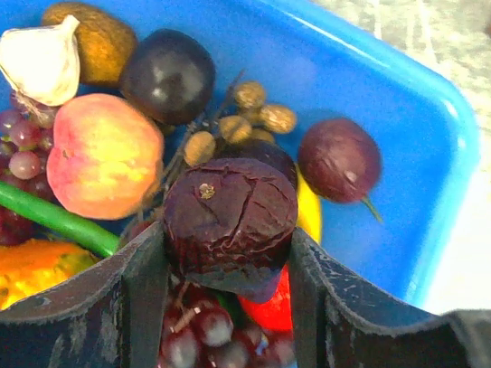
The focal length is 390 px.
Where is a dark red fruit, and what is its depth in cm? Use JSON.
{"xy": [230, 213], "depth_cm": 12.5}
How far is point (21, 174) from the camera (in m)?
0.253
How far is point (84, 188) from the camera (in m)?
0.227
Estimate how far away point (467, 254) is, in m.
0.362
